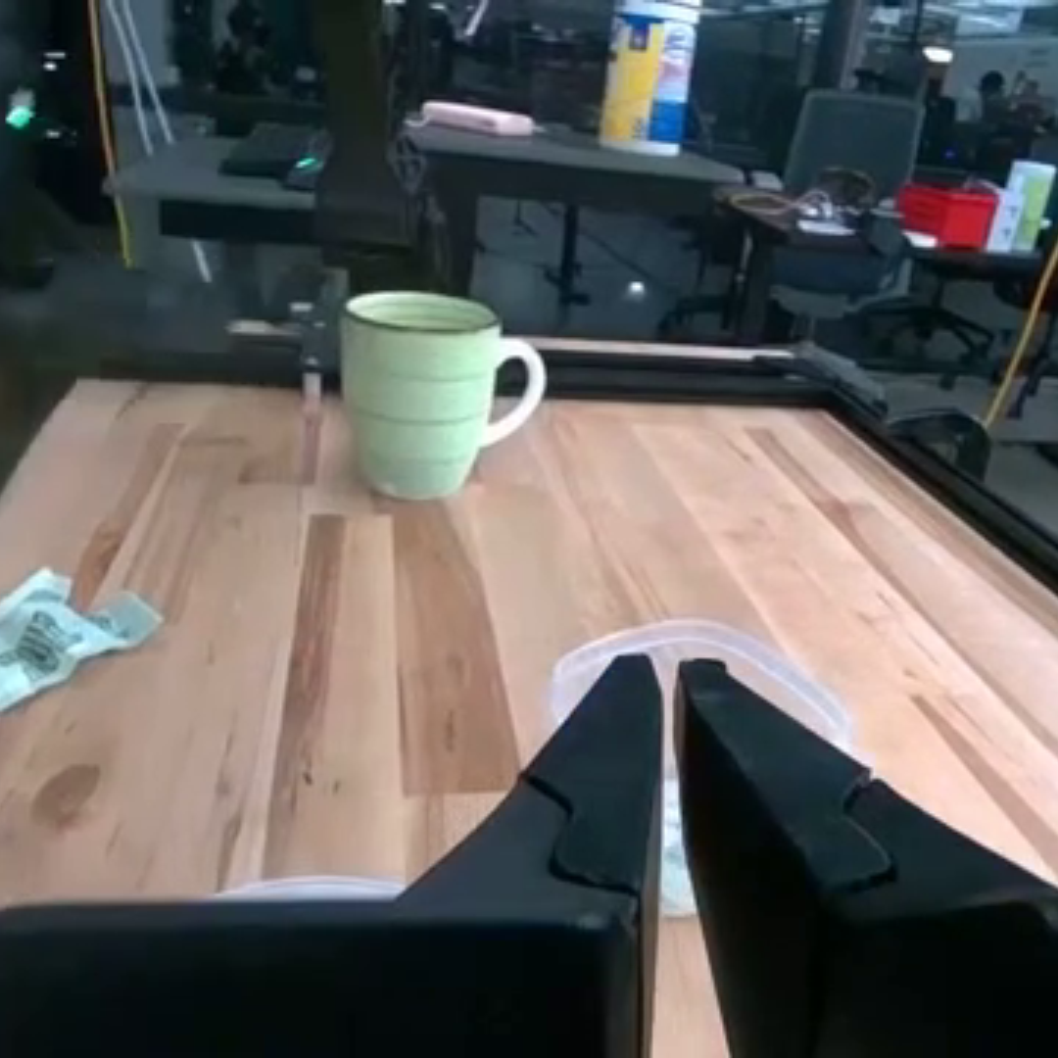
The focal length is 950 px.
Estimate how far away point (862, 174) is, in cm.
304.9
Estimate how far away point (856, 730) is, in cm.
39.5
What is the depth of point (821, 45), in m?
3.630
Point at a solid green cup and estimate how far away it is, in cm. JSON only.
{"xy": [430, 348], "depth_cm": 50.3}
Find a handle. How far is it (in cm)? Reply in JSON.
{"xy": [515, 351], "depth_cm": 57.3}
